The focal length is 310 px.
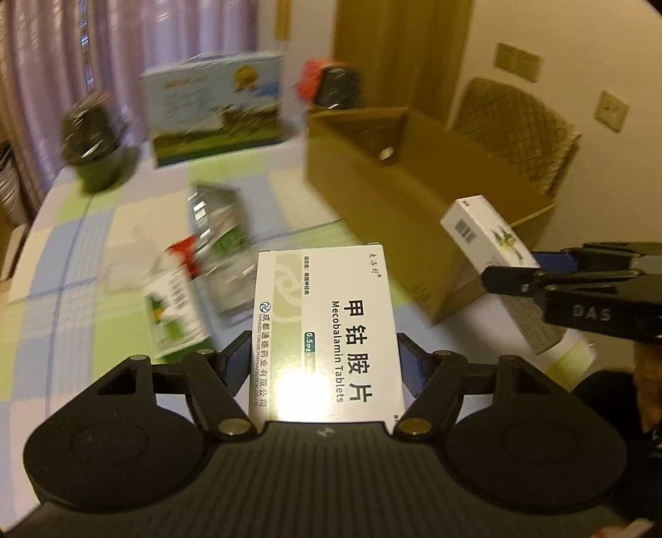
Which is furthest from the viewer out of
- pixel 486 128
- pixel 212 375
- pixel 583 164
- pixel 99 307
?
pixel 486 128

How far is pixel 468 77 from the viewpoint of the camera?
85.3 cm

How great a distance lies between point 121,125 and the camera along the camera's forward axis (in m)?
0.486

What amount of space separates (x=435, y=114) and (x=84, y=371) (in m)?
1.191

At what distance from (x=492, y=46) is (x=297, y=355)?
42.90 inches

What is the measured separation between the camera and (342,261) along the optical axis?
16.4cm

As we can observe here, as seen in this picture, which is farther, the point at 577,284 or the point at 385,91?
the point at 385,91

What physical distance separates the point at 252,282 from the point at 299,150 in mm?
390

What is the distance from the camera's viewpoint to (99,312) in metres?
0.312

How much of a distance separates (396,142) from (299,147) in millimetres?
210

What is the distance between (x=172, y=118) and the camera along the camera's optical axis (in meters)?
0.493

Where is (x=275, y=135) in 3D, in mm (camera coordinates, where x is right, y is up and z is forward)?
(-109, 274, 623)

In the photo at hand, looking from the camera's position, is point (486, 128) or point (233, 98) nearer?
point (233, 98)

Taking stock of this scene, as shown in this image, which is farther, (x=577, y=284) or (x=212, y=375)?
(x=577, y=284)

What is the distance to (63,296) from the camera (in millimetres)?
317

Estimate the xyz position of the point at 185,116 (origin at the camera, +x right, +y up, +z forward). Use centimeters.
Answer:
(-27.2, 28.2, 50.4)

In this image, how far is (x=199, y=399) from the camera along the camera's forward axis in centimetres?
7.0

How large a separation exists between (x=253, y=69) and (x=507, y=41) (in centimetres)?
79.0

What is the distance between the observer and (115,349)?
0.926ft

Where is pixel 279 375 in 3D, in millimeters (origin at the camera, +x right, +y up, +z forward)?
(-21, -50, 131)

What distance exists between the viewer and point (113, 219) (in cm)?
43.3

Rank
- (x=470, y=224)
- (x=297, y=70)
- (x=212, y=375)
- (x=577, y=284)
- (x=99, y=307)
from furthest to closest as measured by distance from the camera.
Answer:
(x=297, y=70)
(x=99, y=307)
(x=470, y=224)
(x=577, y=284)
(x=212, y=375)

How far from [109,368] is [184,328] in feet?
0.363
